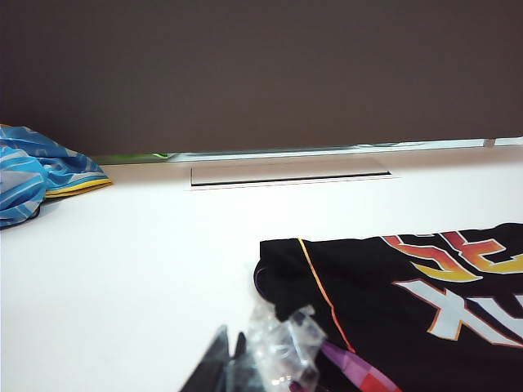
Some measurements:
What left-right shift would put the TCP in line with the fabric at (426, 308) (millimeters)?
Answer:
144 millimeters right.
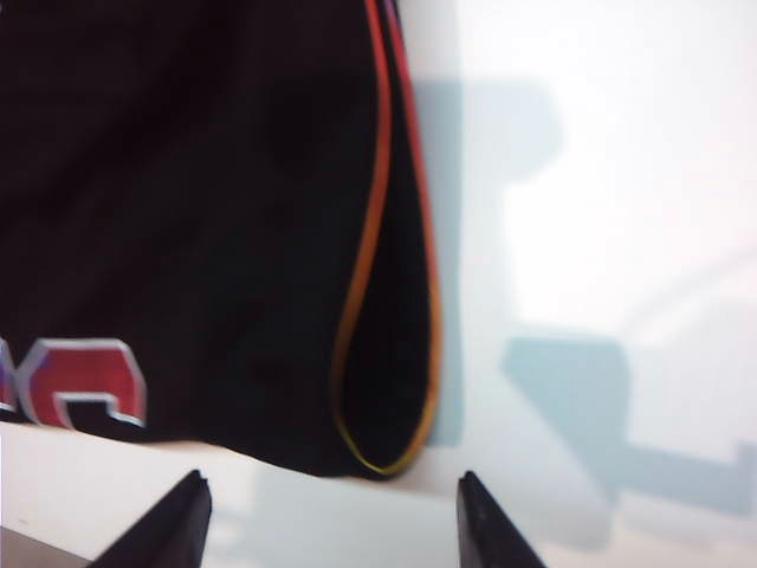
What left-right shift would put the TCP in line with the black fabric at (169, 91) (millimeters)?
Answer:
73 millimeters left.
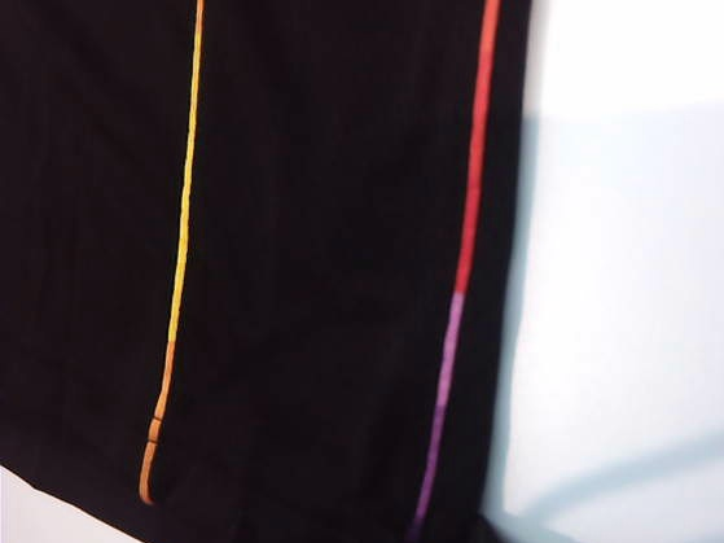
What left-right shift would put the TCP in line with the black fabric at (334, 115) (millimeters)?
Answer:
10 millimeters left.
